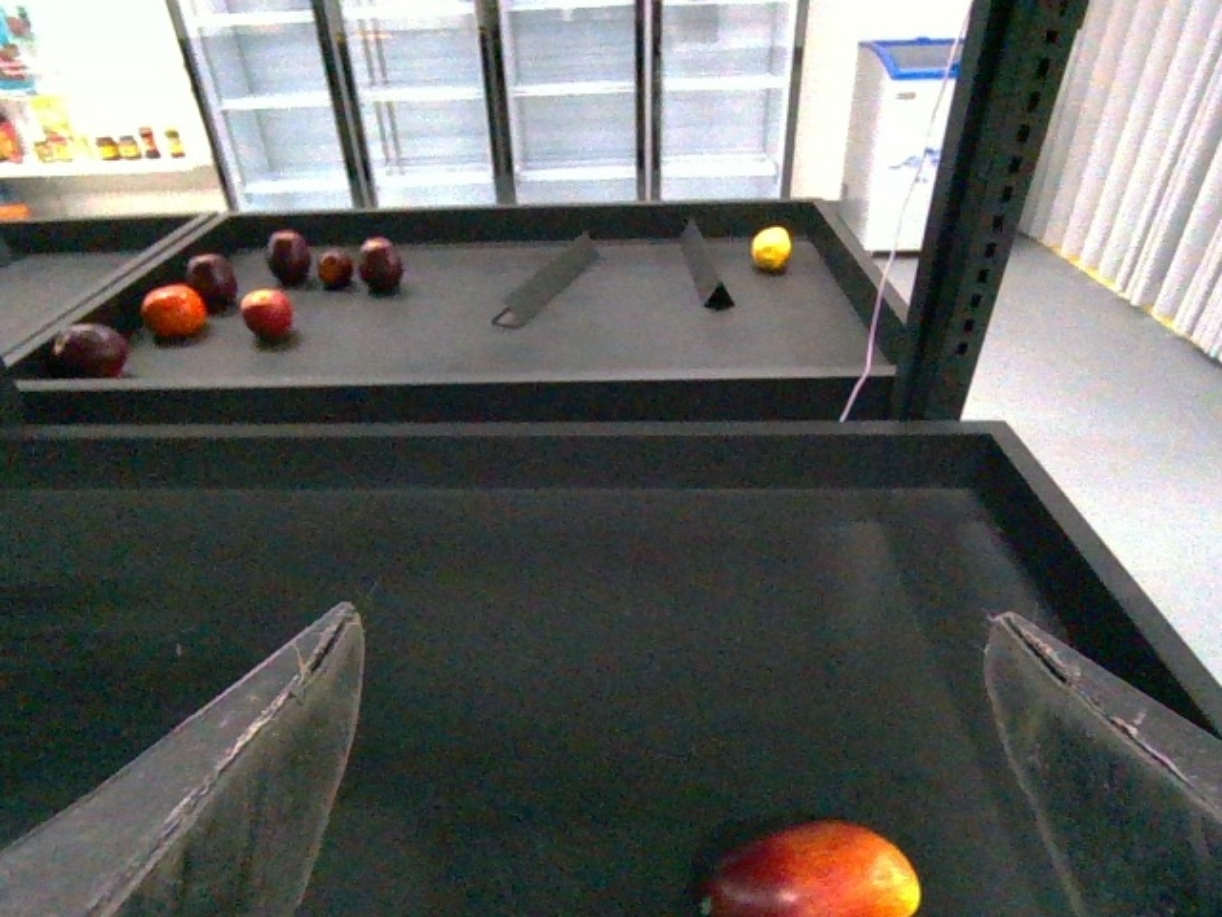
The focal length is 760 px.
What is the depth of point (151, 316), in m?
1.104
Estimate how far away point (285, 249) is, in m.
1.274
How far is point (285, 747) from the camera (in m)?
0.078
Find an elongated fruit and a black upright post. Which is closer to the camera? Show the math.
Elongated fruit: at (812, 874), depth ≈ 41.8 cm
Black upright post: at (974, 213), depth ≈ 66.3 cm
Depths: 41.8 < 66.3
Answer: elongated fruit
